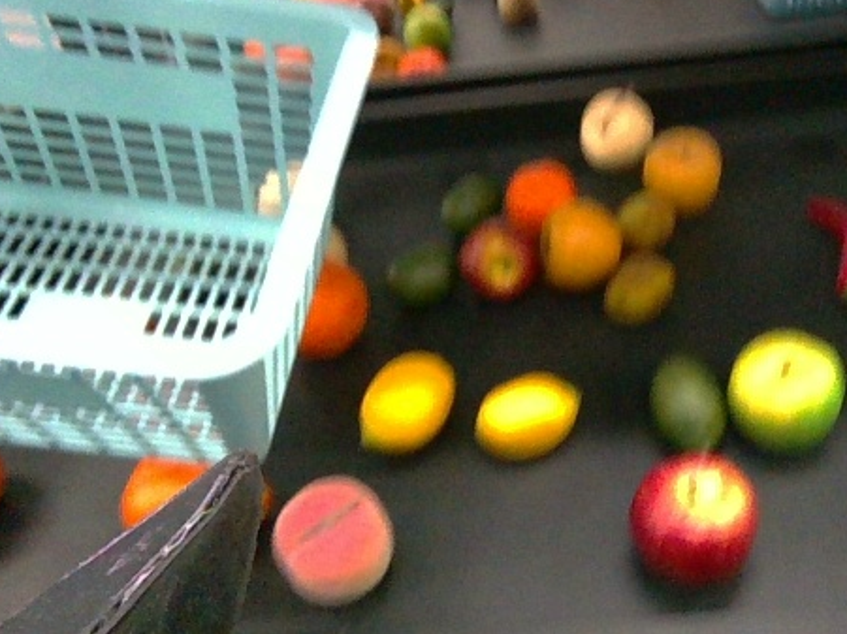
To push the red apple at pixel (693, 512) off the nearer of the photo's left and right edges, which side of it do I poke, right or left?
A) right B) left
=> B
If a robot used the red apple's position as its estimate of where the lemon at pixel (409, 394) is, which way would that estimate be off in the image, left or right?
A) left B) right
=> B
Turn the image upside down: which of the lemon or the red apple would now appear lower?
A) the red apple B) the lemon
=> B
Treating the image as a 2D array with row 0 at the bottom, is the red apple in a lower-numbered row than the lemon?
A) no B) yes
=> B
